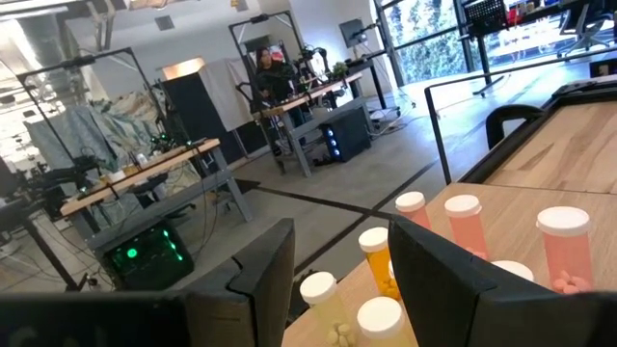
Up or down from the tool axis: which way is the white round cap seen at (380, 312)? Down
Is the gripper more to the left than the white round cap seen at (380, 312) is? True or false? True
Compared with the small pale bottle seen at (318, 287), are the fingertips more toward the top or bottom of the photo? Top
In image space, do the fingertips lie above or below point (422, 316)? Above
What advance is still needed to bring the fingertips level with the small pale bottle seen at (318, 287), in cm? Around 9.6 centimeters
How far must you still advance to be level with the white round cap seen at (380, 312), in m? Around 0.068 meters
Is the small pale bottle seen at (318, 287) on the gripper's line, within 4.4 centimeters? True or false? False
